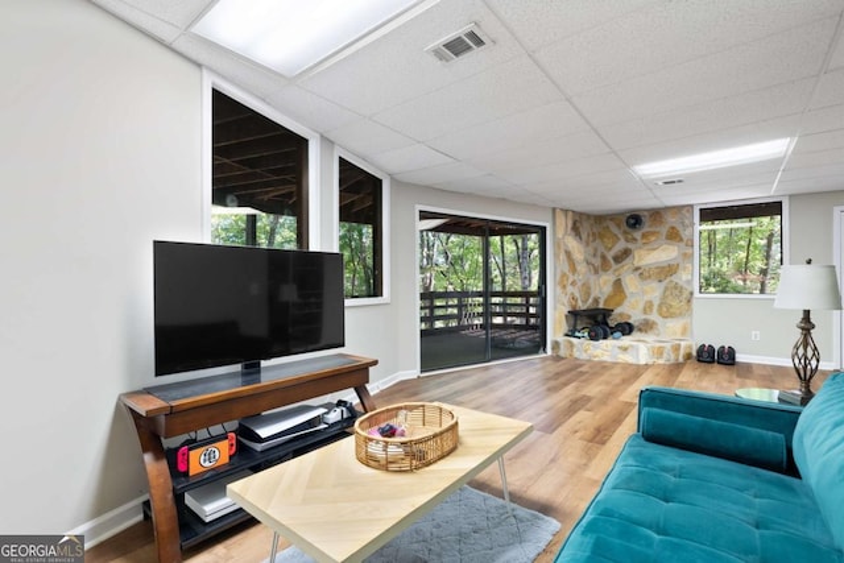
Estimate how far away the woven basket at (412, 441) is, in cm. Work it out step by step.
Opposite edges: (354, 440), (459, 433)
Physical size ≈ 40.8 cm
Size in pixels = sqrt((459 - 354)^2 + (440 - 433)^2) = 105 px
Focal length ≈ 390 px
Distance from the camera = focal length * physical size / size in pixels = 390 * 40.8 / 105 = 151.5 cm
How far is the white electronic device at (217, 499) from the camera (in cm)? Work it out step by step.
Opposite edges: (184, 499), (252, 473)
Physical size ≈ 33.0 cm
Size in pixels = sqrt((252 - 184)^2 + (499 - 473)^2) = 73 px
Distance from the camera = focal length * physical size / size in pixels = 390 * 33.0 / 73 = 176.3 cm
